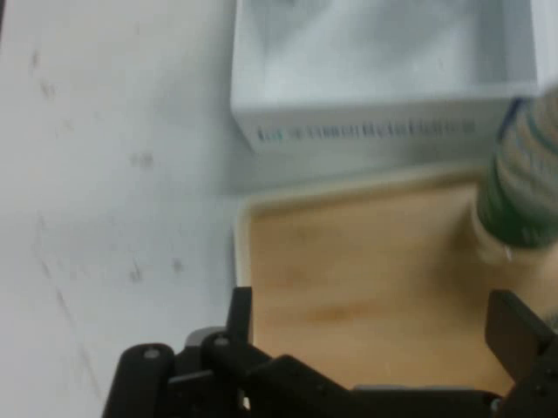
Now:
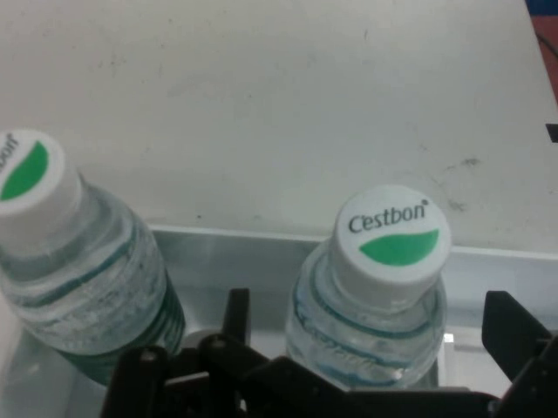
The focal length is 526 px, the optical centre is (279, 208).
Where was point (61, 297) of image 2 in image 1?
out of view
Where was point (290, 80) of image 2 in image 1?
out of view
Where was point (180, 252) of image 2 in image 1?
out of view
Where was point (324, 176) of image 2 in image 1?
out of view
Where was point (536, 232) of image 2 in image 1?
out of view
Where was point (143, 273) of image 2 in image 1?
out of view
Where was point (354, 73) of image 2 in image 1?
out of view
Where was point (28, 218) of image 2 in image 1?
out of view
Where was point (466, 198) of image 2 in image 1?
out of view
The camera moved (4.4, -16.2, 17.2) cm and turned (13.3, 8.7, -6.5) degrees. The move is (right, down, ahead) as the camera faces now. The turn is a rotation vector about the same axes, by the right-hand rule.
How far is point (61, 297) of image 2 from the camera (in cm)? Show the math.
Same point in image 1: out of view, so can't triangulate
Estimated depth ≈ 17.2 cm
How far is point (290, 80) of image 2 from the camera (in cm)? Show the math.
Same point in image 1: out of view, so can't triangulate
Estimated depth ≈ 42.3 cm
